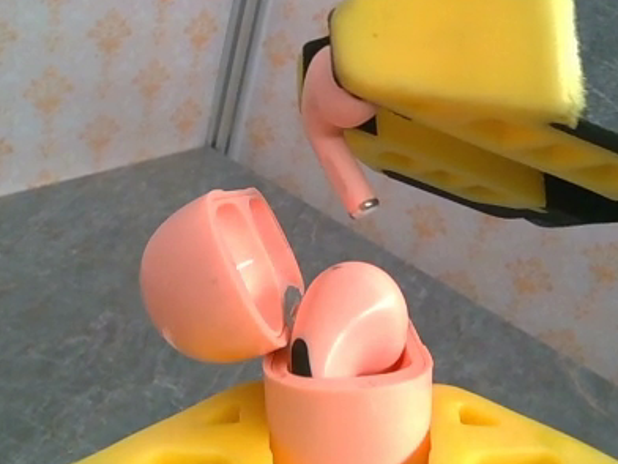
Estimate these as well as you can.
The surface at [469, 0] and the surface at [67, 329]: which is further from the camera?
The surface at [67, 329].
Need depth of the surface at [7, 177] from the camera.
68.8 cm.
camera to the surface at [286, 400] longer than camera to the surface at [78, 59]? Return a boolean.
False
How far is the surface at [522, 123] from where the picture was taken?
9.3 cm.
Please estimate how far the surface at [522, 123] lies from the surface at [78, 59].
68.2 cm.
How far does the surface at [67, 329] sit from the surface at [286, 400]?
49.7 cm.
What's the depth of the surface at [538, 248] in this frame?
70.9 cm.
